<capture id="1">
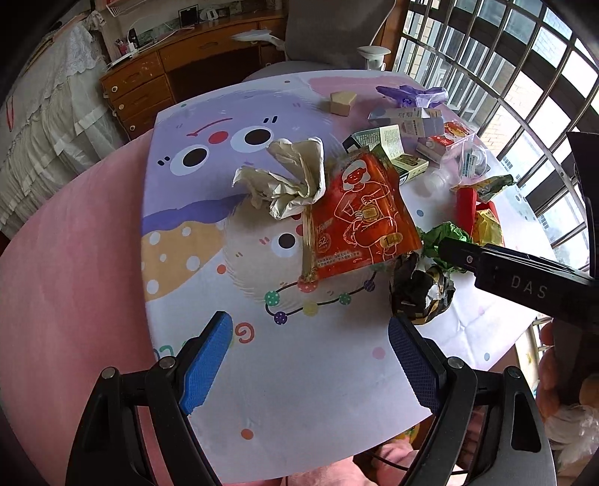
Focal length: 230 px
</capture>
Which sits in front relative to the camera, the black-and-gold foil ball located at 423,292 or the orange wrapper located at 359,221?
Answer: the black-and-gold foil ball
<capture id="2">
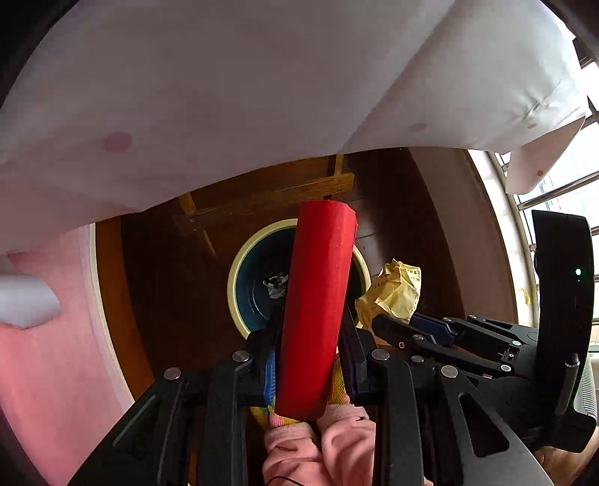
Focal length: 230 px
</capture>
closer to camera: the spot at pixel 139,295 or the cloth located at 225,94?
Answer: the cloth located at 225,94
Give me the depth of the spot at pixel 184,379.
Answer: 2.5 inches
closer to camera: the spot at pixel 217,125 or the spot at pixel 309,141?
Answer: the spot at pixel 217,125
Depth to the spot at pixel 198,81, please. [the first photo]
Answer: 34.2 inches
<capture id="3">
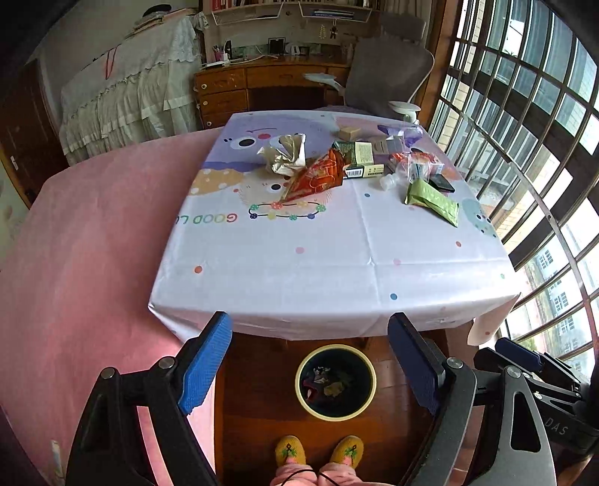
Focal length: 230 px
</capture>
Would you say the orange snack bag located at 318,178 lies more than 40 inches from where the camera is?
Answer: no
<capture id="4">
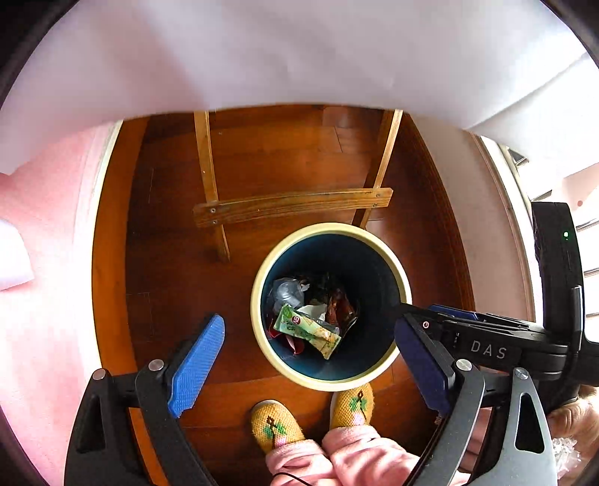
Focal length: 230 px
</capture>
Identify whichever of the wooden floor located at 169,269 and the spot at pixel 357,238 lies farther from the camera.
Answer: the wooden floor located at 169,269
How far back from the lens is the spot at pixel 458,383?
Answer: 2.3 inches
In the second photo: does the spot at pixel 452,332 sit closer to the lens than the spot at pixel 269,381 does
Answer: no
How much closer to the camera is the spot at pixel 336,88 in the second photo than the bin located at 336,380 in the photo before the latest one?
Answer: 28.1 inches
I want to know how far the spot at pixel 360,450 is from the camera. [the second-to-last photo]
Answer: 24.7 inches
